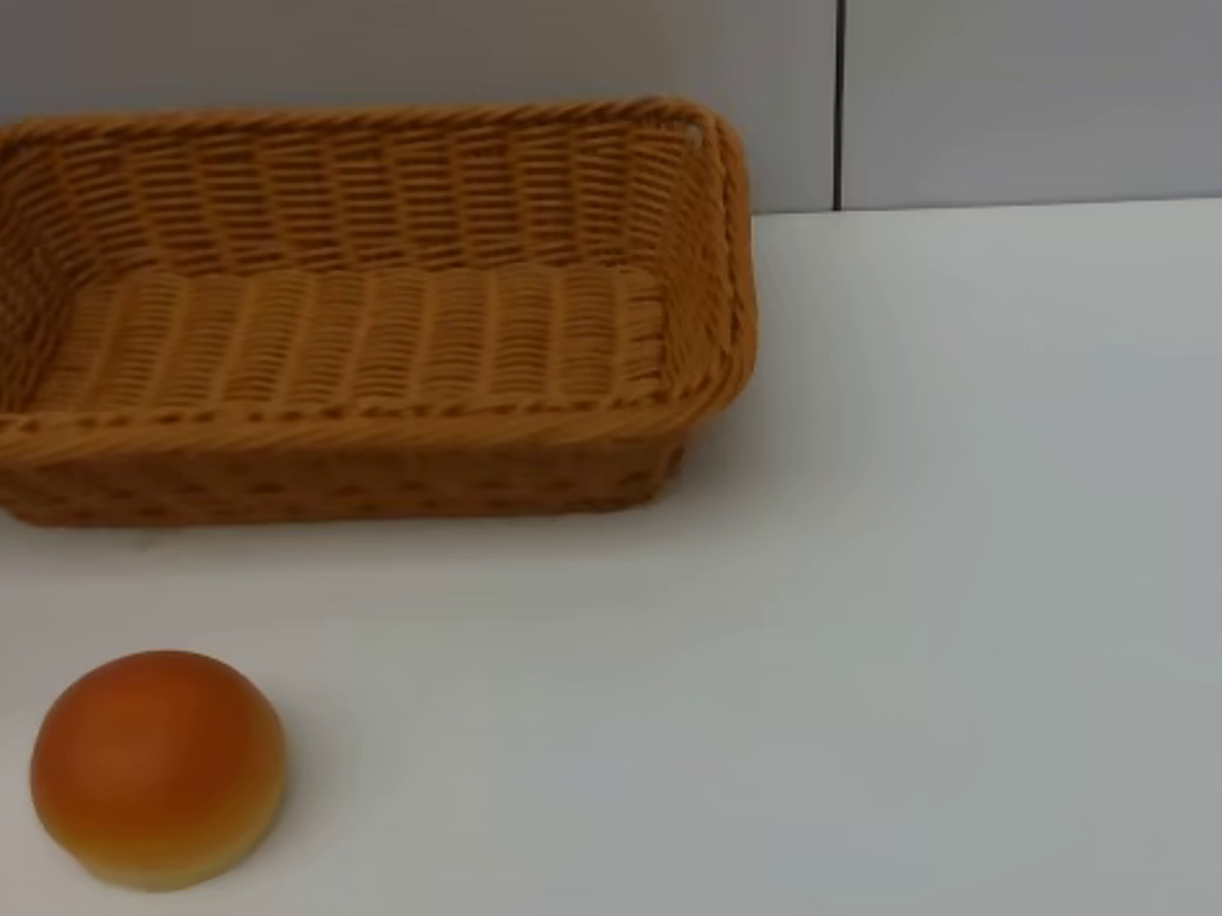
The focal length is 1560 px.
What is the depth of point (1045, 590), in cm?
52.7
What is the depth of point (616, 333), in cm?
61.8
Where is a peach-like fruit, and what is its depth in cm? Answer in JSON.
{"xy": [160, 768], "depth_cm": 42.3}
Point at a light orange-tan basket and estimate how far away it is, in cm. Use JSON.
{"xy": [328, 312], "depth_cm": 62.9}
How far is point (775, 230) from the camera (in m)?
0.672
